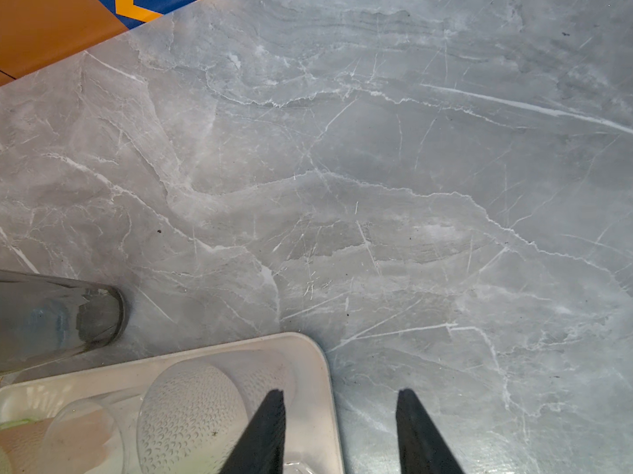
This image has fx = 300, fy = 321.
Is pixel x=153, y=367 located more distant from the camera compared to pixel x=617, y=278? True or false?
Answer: True
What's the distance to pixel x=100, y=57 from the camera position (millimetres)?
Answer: 417
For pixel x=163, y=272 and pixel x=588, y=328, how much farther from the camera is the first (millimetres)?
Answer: 125
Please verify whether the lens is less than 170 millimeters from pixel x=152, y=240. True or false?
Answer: False
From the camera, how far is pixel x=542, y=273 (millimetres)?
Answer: 223
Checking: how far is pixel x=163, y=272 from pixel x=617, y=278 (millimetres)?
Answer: 410
